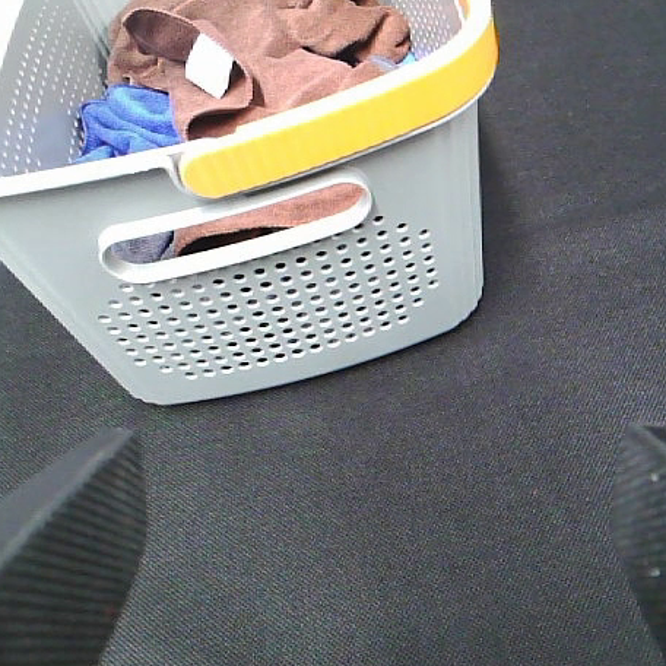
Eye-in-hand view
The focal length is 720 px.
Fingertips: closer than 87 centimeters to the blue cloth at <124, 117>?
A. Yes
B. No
A

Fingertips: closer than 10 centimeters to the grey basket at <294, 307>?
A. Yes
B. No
B

